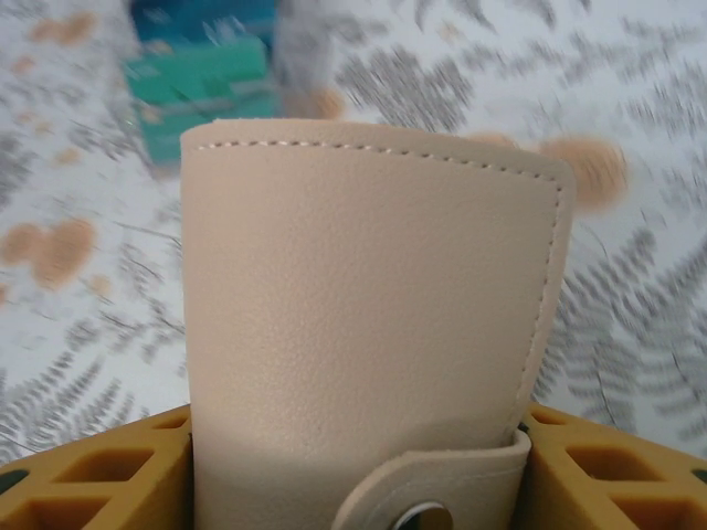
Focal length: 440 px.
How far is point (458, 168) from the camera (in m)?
0.062
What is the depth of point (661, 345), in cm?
16.1
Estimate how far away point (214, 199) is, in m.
0.064
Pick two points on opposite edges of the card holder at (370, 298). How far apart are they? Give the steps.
Physical size ≈ 5.9 cm
Opposite edges: (186, 324), (550, 324)
Apparent size = 550 - 186 = 364 px
